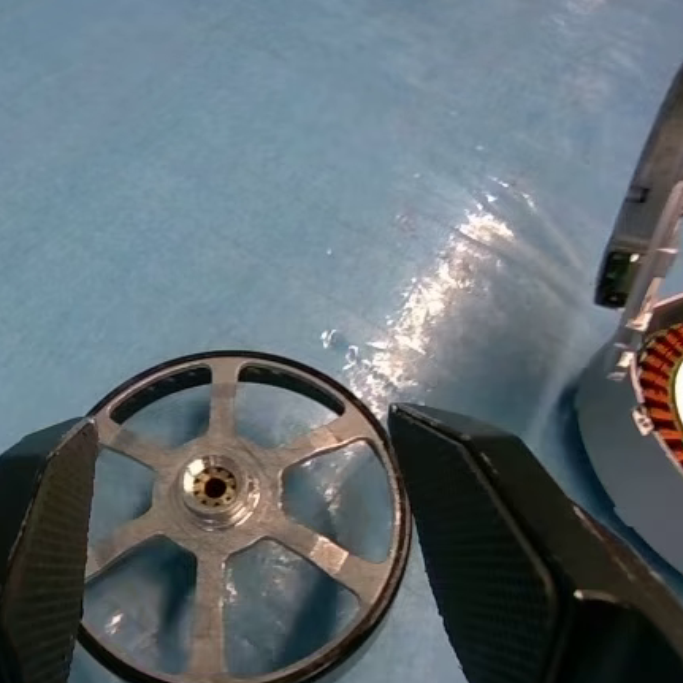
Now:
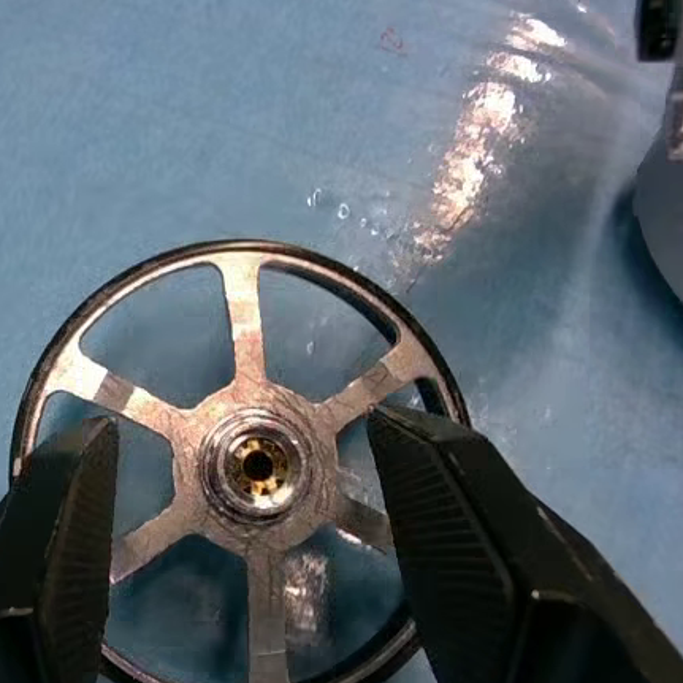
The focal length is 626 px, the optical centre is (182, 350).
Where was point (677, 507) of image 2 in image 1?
hidden
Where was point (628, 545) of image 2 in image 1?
hidden
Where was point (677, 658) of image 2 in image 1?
on the gripper
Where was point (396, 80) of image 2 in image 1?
[406, 255]
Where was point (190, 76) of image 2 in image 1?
[244, 214]
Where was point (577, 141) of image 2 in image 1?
[536, 336]
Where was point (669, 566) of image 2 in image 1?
out of view
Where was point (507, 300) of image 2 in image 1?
hidden
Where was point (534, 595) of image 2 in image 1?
on the gripper
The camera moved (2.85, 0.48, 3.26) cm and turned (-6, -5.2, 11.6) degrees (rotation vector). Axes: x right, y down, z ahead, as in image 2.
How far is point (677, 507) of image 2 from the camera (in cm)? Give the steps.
In image 1: hidden, so can't triangulate
Depth ≈ 13.3 cm
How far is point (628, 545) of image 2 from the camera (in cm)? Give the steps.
In image 1: hidden, so can't triangulate
Depth ≈ 13.0 cm
